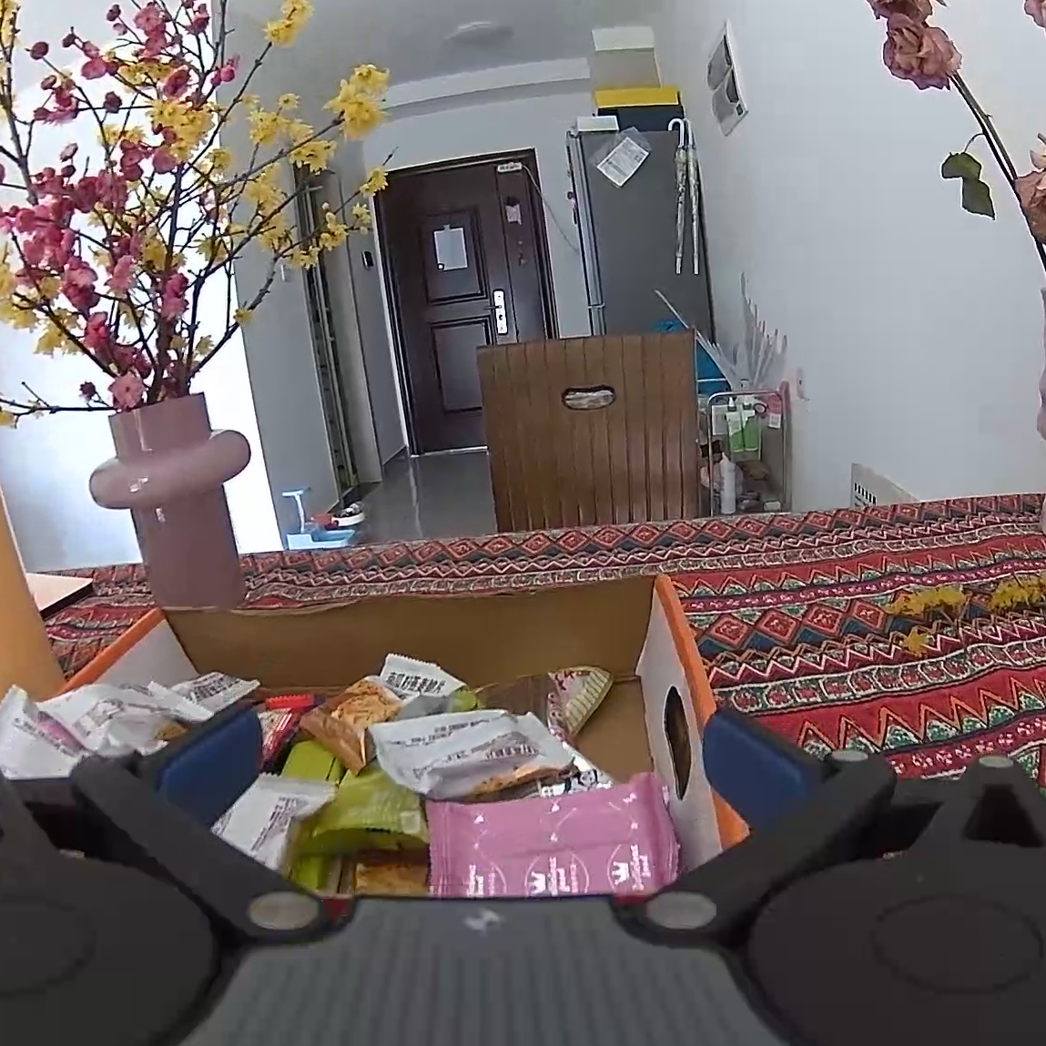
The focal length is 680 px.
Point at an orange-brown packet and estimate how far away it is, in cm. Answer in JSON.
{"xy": [352, 720], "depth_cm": 31.7}
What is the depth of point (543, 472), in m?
1.22
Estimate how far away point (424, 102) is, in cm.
387.4
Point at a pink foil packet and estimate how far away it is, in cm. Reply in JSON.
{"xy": [553, 847], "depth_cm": 22.2}
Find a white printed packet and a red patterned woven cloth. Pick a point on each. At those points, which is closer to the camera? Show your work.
White printed packet: at (475, 752), depth ≈ 27.4 cm
Red patterned woven cloth: at (939, 697), depth ≈ 32.4 cm
Comparison: 27.4 < 32.4
Answer: white printed packet
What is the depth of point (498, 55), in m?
3.41
